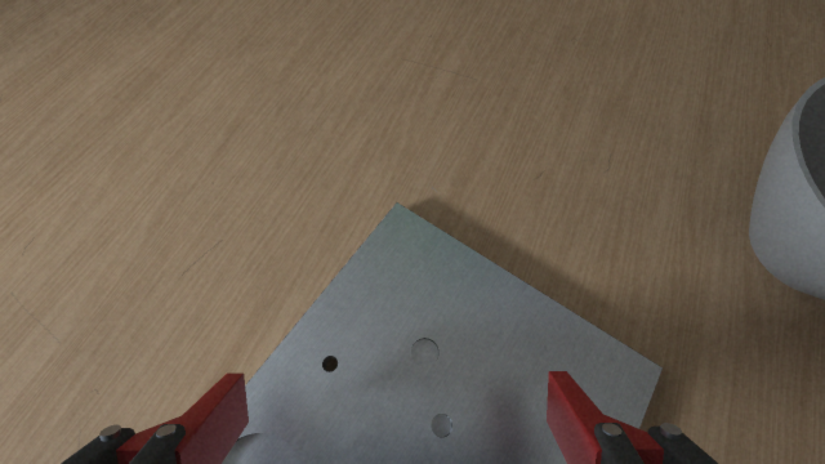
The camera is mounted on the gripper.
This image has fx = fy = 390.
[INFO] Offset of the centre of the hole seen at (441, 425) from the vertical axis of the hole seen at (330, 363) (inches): 2 inches
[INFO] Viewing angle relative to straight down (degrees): 26°
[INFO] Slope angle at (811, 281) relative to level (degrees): 59°
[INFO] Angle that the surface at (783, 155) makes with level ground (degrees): 74°
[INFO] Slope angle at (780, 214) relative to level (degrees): 65°
